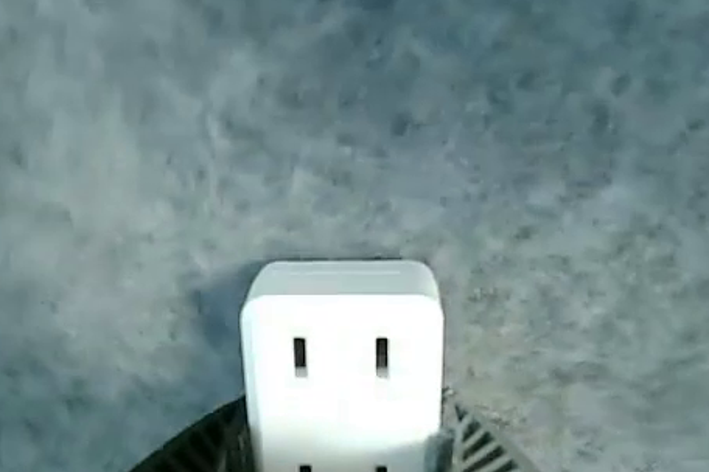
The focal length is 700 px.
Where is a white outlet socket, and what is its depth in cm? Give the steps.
Pixel: (344, 396)
Edge pixels: (249, 422), (440, 419)
Size in pixels = √((440 - 249)² + (422 - 419)²) = 191 px
Physical size ≈ 3.3 cm
Distance from the camera = focal length × physical size / size in pixels = 700 × 3.3 / 191 = 12.1 cm
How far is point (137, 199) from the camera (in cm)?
13.0
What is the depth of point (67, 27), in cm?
11.7
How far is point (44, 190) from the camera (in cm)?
12.9
